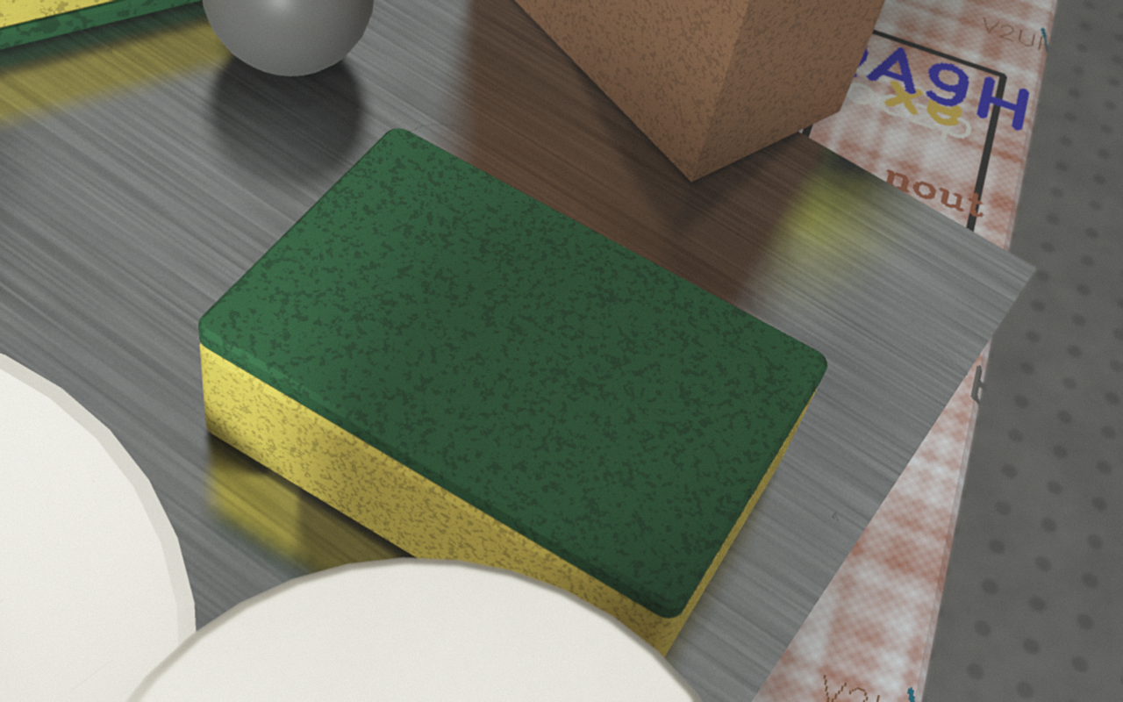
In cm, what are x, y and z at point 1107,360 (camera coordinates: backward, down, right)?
(-146.1, 0.9, 53.8)

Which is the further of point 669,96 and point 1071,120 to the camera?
point 1071,120

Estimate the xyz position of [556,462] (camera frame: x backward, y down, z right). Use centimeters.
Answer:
(-28.1, 2.1, -0.1)

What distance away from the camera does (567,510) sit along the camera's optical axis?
27.5 centimetres

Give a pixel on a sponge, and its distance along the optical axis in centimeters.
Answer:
(504, 386), 28.9 centimeters

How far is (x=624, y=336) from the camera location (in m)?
0.301

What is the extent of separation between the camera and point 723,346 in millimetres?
304

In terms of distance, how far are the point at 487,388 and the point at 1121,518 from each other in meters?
1.191

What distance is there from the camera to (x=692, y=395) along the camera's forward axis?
0.295 meters

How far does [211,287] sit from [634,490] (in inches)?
4.68

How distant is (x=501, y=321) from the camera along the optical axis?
29.9 centimetres

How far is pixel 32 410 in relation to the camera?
0.921 ft

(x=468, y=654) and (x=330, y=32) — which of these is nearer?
(x=468, y=654)

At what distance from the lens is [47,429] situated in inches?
11.04

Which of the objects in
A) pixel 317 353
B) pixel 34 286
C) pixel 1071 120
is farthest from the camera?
pixel 1071 120

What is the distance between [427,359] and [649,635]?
0.068 metres

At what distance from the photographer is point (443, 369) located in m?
0.290

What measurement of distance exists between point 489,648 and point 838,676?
149 millimetres
